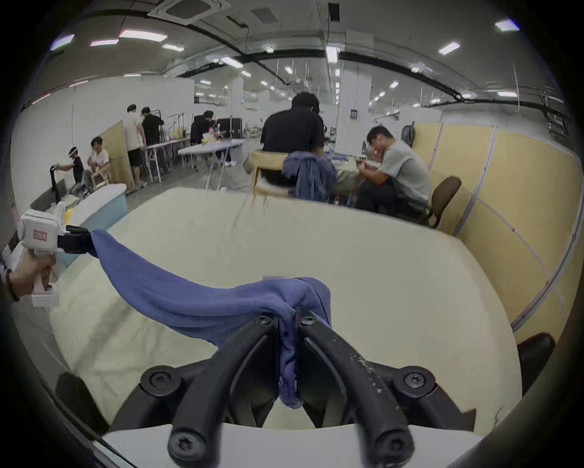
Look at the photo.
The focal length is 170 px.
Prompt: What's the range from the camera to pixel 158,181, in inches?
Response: 109.7

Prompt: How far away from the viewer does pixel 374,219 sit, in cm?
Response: 81.5

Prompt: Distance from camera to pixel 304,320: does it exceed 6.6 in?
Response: No

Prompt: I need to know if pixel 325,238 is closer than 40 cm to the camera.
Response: No

